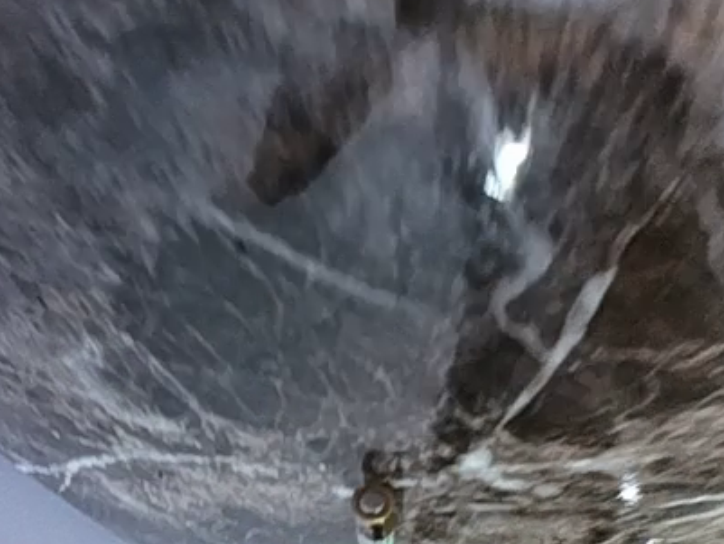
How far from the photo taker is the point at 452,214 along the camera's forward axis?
0.258 ft

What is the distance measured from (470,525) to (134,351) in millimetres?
95

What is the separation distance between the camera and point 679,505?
0.395 ft

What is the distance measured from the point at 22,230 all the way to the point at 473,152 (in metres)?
0.09

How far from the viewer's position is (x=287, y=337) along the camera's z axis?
0.354 feet

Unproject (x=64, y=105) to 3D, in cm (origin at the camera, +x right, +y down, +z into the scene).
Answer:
(-4.3, -2.4, 8.0)

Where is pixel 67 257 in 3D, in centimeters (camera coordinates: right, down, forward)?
(-5.5, -0.3, 10.7)

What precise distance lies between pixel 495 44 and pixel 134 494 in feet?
0.69

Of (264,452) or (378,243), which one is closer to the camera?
(378,243)

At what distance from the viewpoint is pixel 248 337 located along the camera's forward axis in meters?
0.11

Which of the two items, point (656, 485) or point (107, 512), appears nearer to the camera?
point (656, 485)

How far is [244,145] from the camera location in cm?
7.8

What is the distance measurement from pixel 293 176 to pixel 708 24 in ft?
0.17

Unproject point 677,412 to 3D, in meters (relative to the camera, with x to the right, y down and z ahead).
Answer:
(0.056, 0.024, 0.097)

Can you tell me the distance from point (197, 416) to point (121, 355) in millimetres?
25

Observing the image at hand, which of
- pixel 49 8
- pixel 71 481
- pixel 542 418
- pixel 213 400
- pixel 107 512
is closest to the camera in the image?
pixel 49 8

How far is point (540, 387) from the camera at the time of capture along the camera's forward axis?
0.10 metres

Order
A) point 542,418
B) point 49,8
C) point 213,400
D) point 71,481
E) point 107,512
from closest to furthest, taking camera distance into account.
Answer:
point 49,8 < point 542,418 < point 213,400 < point 71,481 < point 107,512

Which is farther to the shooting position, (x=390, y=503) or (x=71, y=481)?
(x=71, y=481)

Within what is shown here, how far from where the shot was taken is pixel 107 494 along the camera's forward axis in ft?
0.73

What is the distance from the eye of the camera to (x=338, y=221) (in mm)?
84

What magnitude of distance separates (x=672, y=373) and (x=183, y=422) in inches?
4.45

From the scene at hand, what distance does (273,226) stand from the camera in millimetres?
88
